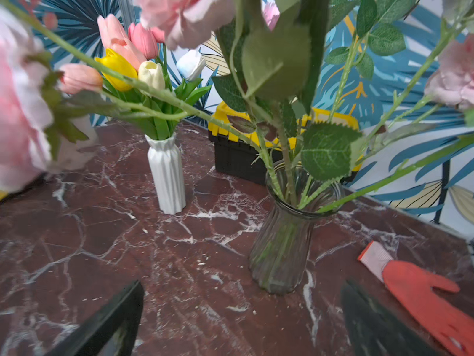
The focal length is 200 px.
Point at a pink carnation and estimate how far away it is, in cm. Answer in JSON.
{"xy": [187, 19], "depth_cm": 10.5}
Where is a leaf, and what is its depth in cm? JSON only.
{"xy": [386, 42], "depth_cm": 24.4}
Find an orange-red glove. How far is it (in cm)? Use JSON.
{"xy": [467, 340], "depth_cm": 32.2}
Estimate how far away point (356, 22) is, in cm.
23.0
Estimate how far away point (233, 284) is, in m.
0.37
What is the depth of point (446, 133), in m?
0.45
